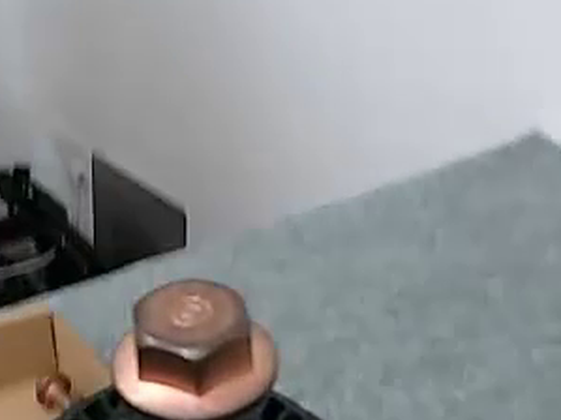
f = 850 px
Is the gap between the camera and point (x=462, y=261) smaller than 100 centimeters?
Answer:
yes
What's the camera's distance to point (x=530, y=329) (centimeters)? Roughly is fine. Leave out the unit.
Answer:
54
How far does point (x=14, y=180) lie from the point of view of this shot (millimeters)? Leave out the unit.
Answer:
1764
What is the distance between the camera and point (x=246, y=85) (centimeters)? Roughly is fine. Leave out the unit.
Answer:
112
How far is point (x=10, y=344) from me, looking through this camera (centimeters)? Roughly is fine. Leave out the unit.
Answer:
49
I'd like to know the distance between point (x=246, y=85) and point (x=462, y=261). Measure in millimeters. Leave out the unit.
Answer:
579
